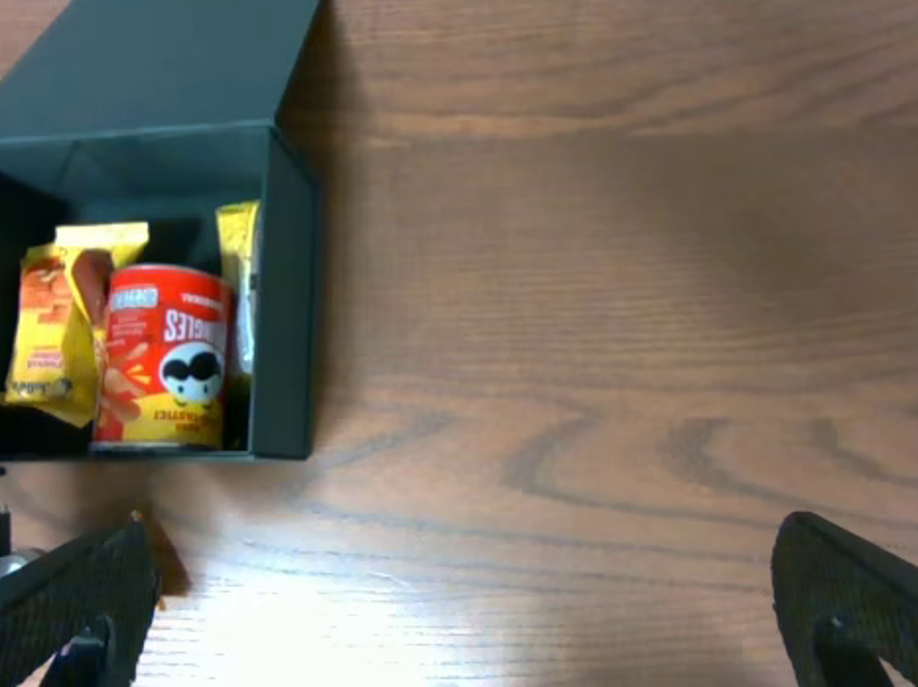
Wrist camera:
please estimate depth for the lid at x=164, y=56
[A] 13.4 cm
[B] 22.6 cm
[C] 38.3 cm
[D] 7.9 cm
C
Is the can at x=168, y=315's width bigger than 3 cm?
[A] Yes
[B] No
A
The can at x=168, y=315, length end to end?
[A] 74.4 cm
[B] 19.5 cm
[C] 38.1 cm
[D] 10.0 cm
D
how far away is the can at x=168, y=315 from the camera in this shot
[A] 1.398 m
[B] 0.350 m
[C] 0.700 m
B
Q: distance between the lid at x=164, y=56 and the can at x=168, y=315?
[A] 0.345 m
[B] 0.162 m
B
